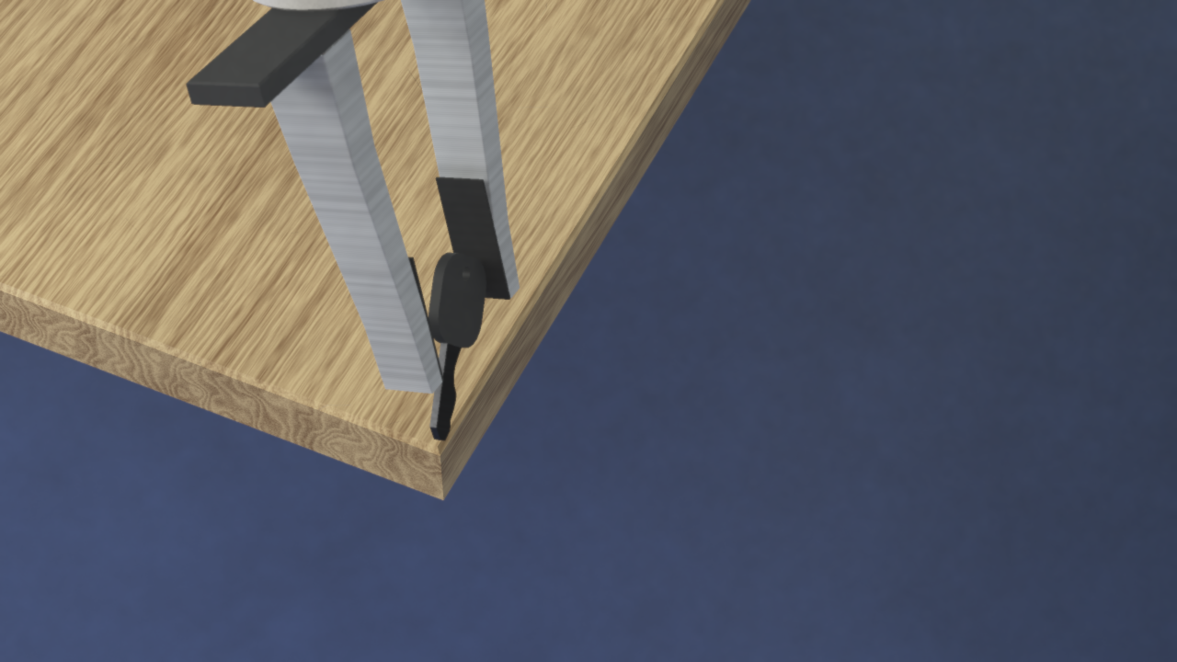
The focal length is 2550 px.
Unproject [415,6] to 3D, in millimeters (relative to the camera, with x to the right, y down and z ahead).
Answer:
(-45, -83, 655)

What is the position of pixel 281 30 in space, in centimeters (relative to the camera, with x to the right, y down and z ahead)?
(-7.1, -7.0, 59.1)

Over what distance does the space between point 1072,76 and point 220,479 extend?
713 mm

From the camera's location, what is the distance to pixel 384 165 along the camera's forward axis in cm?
94.1

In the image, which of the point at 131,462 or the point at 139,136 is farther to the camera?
the point at 131,462

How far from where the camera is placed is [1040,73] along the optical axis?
1919 millimetres

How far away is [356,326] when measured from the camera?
891 mm

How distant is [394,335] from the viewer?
25.39 inches

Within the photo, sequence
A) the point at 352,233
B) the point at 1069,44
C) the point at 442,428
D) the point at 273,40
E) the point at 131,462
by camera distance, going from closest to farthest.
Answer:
the point at 273,40 < the point at 352,233 < the point at 442,428 < the point at 131,462 < the point at 1069,44

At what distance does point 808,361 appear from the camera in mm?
1741

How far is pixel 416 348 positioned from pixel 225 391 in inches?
10.11

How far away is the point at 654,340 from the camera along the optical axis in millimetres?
1753

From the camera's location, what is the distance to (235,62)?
0.58m

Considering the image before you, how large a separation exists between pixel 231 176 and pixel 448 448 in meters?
0.15

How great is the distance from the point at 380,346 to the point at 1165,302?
1.21m

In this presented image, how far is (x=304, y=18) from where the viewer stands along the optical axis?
1.950 feet

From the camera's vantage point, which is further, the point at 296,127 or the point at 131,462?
the point at 131,462

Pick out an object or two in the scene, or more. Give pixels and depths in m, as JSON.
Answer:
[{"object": "key", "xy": [453, 325], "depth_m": 0.672}]
